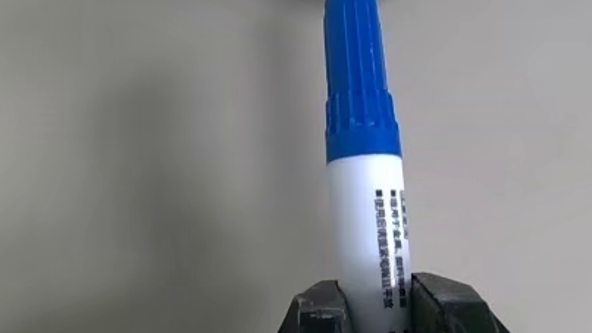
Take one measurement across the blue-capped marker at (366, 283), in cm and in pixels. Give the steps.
Actual size ~ 1.1 cm
Edge pixels: (341, 286), (409, 279)
Size in pixels = sqrt((409 - 341)**2 + (286 - 279)**2) = 68 px
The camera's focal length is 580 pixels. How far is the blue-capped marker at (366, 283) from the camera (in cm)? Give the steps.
Depth = focal length * actual size / size in pixels = 580 * 1.1 / 68 = 9.4 cm
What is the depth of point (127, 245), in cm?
12.9
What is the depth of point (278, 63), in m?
0.141
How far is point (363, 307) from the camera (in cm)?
9.4
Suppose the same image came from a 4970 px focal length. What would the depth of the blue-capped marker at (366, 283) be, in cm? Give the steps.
Depth = focal length * actual size / size in pixels = 4970 * 1.1 / 68 = 80.4 cm
